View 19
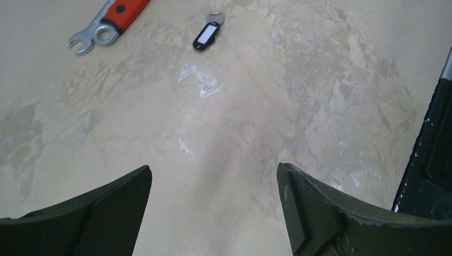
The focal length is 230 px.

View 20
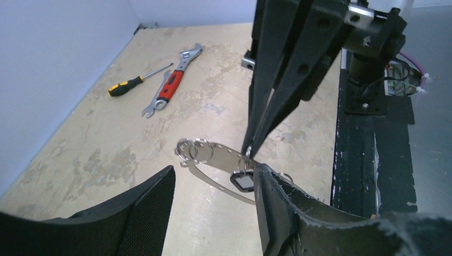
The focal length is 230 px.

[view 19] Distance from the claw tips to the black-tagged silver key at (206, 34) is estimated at 21.6 centimetres.
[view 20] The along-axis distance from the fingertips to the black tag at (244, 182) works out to 2.3 centimetres.
